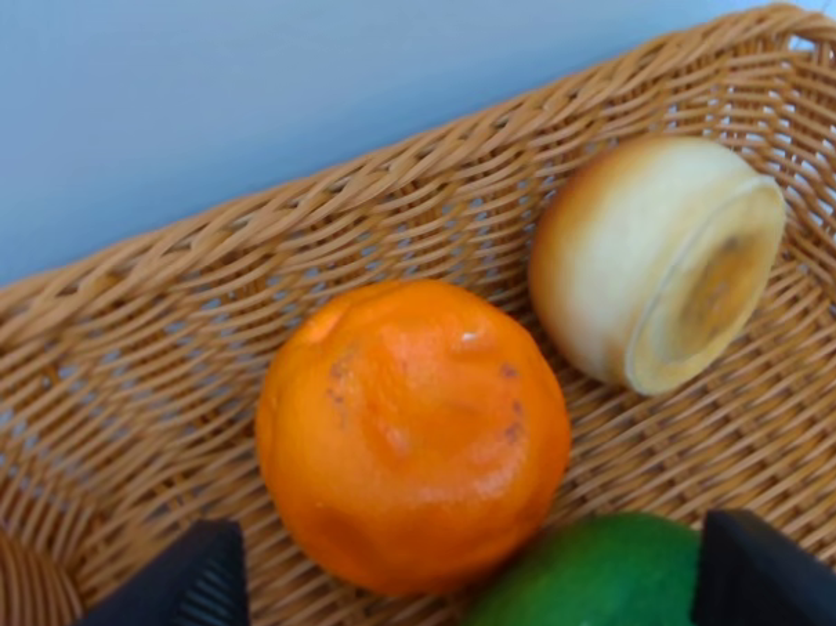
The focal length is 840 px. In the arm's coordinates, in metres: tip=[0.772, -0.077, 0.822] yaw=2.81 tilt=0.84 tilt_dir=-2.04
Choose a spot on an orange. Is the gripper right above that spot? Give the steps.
Orange: pixel (416, 434)
Going straight down, the gripper lands at: (421, 594)
Gap right in the image: about -0.003 m
Gap up in the image: about 0.031 m
Image right, in the arm's axes = (cos(yaw), sin(yaw)) = (cos(2.81), sin(2.81)) = (-0.946, 0.326)
Image up, in the arm's axes = (-sin(yaw), cos(yaw)) = (-0.326, -0.946)
Move = gap right * image right + gap up * image up = -0.003 * (-0.946, 0.326) + 0.031 * (-0.326, -0.946) = (-0.007, -0.030) m
Goal = tip + move = (0.772, -0.077) + (-0.007, -0.030) = (0.765, -0.107) m
Distance to move = sqrt((-0.007)^2 + (-0.030)^2) = 0.031 m
Lined up (within 0.02 m)? 0.031 >= 0.02, so no
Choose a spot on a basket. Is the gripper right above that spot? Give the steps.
Basket: pixel (136, 348)
Going straight down, the gripper lands at: (421, 594)
Gap right in the image: about -0.067 m
Gap up in the image: about 0.057 m
Image right, in the arm's axes = (cos(yaw), sin(yaw)) = (cos(2.81), sin(2.81)) = (-0.946, 0.326)
Image up, in the arm's axes = (-sin(yaw), cos(yaw)) = (-0.326, -0.946)
Move = gap right * image right + gap up * image up = -0.067 * (-0.946, 0.326) + 0.057 * (-0.326, -0.946) = (0.045, -0.076) m
Goal = tip + move = (0.772, -0.077) + (0.045, -0.076) = (0.817, -0.153) m
Distance to move = sqrt(0.045^2 + (-0.076)^2) = 0.088 m
Lined up (within 0.02 m)? 0.088 >= 0.02, so no
